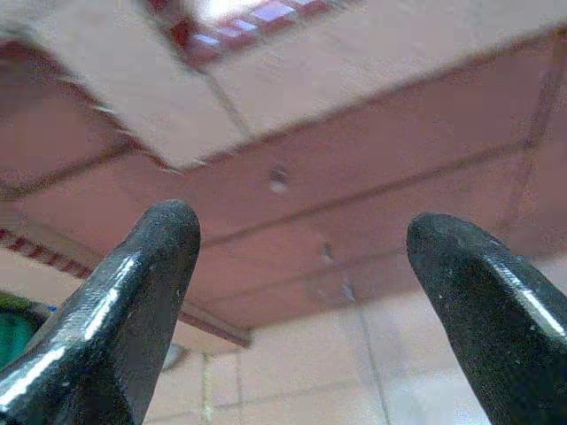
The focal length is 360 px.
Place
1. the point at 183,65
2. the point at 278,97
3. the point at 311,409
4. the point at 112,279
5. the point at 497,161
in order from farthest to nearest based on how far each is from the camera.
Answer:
the point at 311,409, the point at 497,161, the point at 278,97, the point at 183,65, the point at 112,279

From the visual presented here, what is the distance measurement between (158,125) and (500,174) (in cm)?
35.3

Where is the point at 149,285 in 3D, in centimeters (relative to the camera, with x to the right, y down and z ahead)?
(-2.6, 1.4, 6.8)

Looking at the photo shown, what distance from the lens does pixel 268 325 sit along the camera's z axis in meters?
0.766

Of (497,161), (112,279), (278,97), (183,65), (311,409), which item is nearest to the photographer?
(112,279)

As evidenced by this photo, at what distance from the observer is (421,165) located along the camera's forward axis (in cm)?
35.2

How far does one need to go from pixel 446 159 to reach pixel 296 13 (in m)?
0.241

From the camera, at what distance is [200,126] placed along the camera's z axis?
8.34 inches

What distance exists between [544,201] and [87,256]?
0.556 meters

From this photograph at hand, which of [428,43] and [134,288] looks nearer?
[134,288]

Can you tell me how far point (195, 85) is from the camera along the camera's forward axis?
0.619ft

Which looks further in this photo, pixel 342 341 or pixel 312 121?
pixel 342 341

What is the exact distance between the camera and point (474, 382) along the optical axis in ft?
0.244

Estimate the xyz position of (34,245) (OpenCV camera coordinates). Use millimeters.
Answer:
(-260, 35, 368)

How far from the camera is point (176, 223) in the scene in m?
0.088

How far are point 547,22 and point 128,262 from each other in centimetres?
22.4

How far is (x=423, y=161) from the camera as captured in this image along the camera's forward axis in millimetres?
347

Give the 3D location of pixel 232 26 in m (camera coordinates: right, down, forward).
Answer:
(-0.027, -0.093, 0.178)

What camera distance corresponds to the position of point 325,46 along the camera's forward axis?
0.584ft

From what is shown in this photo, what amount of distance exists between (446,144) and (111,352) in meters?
0.336

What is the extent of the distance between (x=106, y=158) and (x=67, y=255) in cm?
16.4

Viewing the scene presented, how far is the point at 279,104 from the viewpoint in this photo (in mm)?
205
